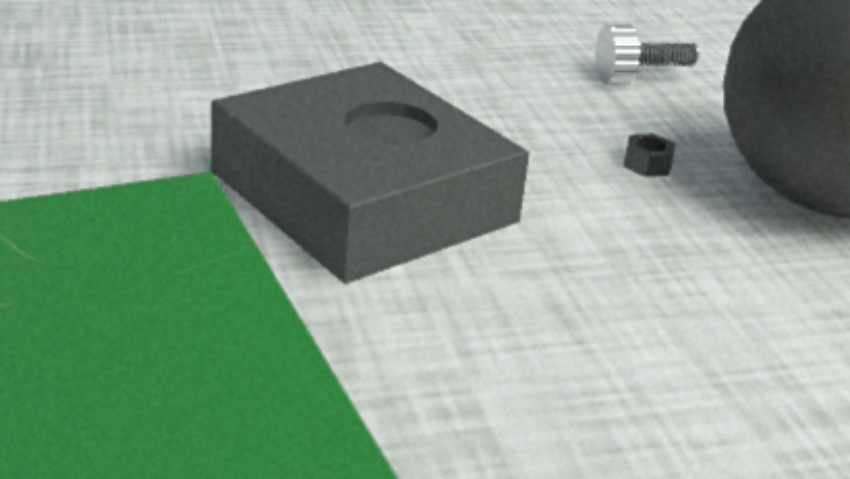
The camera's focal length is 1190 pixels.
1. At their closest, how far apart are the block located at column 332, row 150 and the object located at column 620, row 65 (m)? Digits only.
0.08
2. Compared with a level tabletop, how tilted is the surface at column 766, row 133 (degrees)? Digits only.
78
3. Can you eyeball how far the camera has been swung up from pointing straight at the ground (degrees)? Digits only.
58
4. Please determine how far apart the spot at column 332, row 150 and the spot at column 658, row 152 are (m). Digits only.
0.10
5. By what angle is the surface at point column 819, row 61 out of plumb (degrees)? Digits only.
27
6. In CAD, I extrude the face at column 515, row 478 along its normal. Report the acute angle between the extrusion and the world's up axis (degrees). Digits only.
0
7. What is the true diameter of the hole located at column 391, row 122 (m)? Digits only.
0.02
